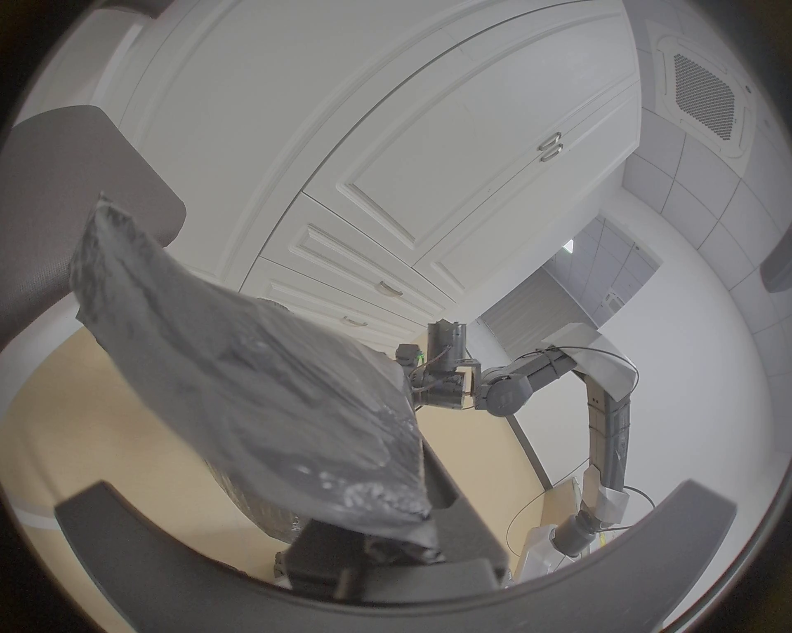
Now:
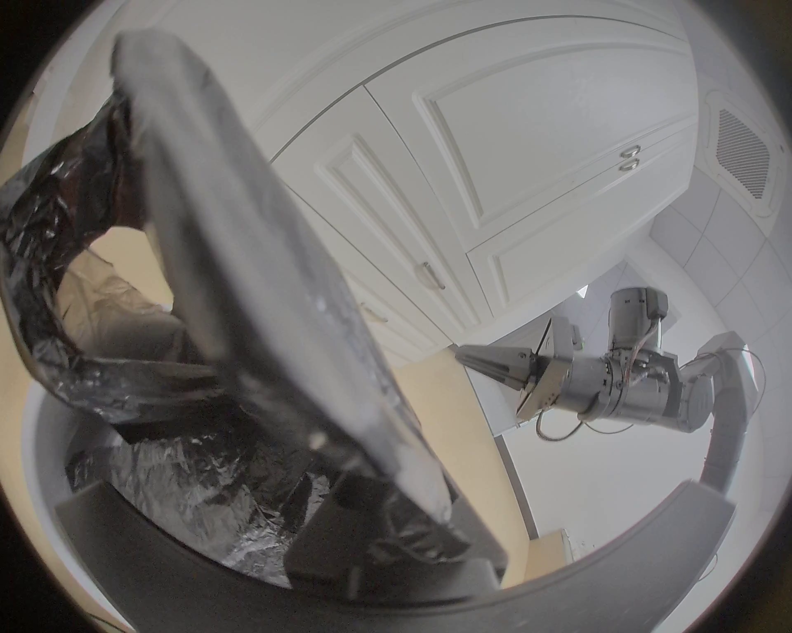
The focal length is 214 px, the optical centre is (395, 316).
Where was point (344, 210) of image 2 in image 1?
[315, 267]
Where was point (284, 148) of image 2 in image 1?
[266, 243]
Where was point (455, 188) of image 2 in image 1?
[387, 232]
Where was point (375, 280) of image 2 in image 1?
[349, 301]
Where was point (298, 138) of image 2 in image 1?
[273, 235]
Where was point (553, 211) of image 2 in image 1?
[478, 217]
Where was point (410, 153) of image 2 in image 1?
[347, 222]
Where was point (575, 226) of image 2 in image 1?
[506, 220]
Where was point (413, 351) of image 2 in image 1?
[396, 340]
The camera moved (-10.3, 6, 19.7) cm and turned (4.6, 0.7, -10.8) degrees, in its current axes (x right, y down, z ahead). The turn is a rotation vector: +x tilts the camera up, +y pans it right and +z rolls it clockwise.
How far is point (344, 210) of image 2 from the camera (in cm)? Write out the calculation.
Same point in image 1: (315, 267)
Lens distortion: too large to triangulate
Depth by eye ≈ 34.3 cm
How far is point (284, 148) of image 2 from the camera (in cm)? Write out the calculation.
Same point in image 1: (266, 243)
Lens distortion: too large to triangulate
Depth by eye ≈ 23.9 cm
